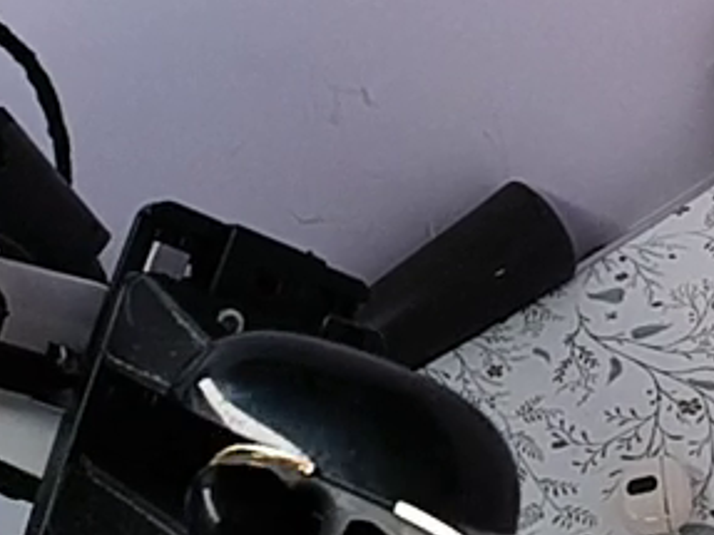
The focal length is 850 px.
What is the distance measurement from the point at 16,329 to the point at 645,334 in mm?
523

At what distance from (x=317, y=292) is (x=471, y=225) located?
0.50 m

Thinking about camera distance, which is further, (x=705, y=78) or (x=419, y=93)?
(x=705, y=78)

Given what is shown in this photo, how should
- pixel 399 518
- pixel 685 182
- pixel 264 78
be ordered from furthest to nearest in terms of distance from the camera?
pixel 685 182
pixel 264 78
pixel 399 518

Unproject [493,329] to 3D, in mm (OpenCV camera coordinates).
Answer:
(113, 52, 697)

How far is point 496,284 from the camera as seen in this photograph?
682 mm

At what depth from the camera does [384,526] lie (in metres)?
0.10

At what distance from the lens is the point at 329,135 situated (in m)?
0.67

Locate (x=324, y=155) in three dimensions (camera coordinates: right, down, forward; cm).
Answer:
(-2.6, -9.0, 68.0)

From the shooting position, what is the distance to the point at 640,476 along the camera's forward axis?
0.48 meters

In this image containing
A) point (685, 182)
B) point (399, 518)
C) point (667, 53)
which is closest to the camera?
point (399, 518)

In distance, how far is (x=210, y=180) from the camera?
0.66 meters

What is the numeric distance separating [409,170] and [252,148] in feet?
0.45

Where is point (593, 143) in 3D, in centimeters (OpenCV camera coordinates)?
(22.0, -11.5, 76.3)

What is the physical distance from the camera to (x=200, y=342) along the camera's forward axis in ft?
0.52

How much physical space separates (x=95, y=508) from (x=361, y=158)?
0.55m

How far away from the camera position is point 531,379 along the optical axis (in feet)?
2.06

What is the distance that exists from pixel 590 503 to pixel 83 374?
40.7cm

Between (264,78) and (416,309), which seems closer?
(264,78)

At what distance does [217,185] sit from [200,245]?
46.6 cm

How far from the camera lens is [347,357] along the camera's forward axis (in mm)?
105

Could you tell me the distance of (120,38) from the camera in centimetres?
59.0

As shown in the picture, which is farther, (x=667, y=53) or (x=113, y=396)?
(x=667, y=53)
